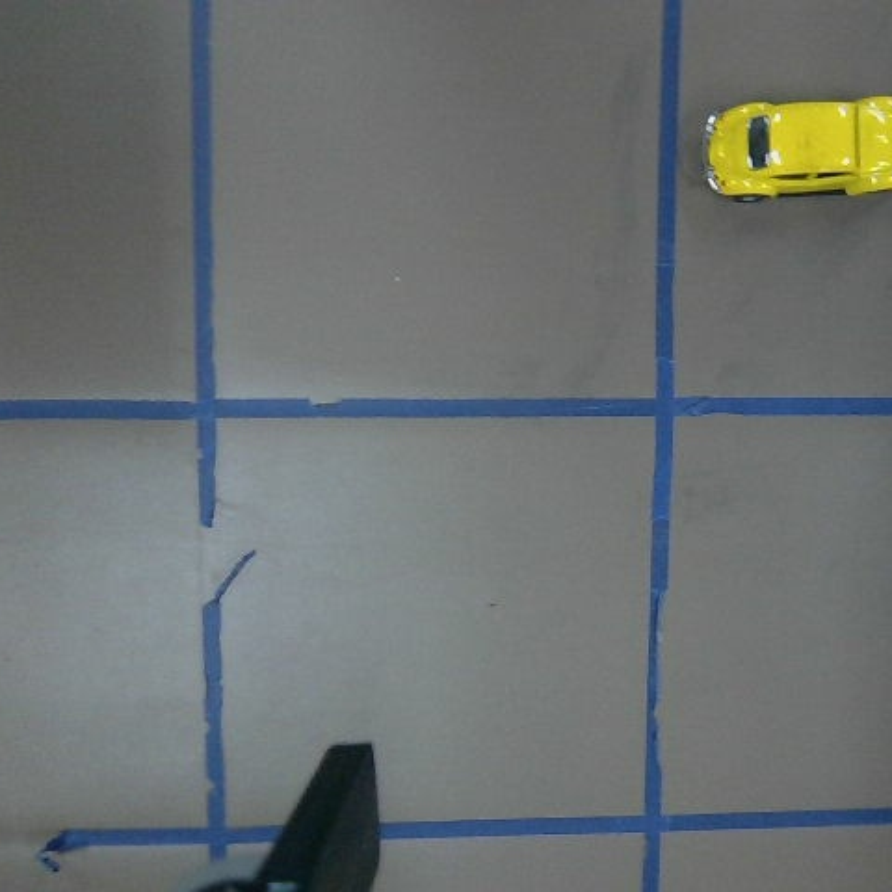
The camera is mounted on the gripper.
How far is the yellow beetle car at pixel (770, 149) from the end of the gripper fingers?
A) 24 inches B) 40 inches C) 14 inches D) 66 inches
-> C) 14 inches
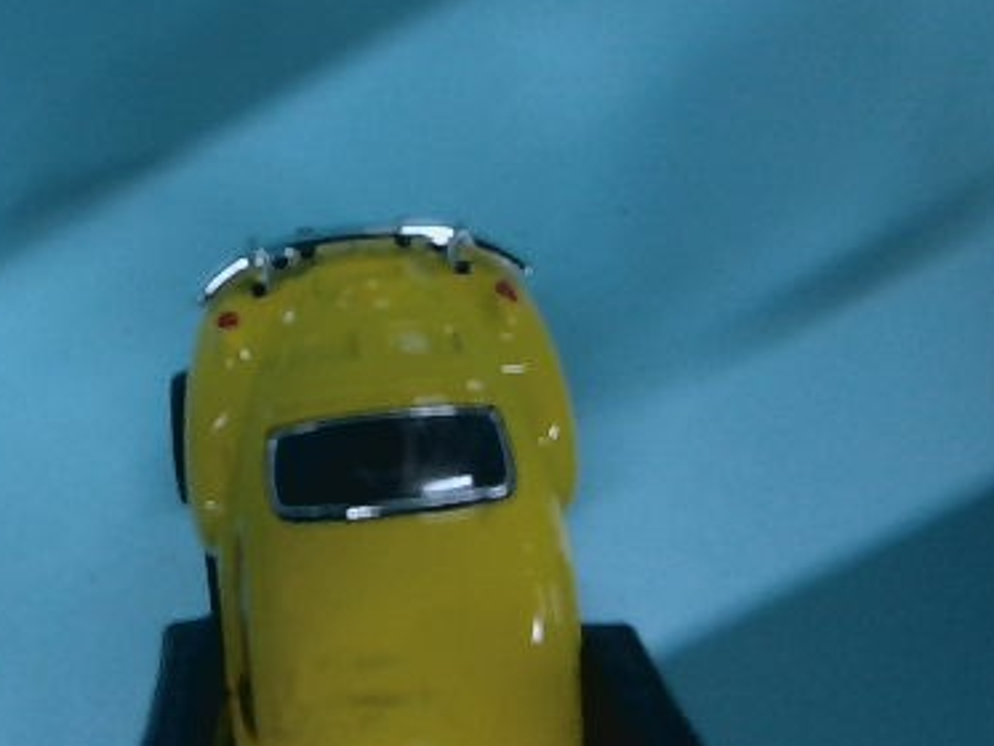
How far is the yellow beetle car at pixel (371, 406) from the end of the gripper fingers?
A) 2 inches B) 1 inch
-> A) 2 inches
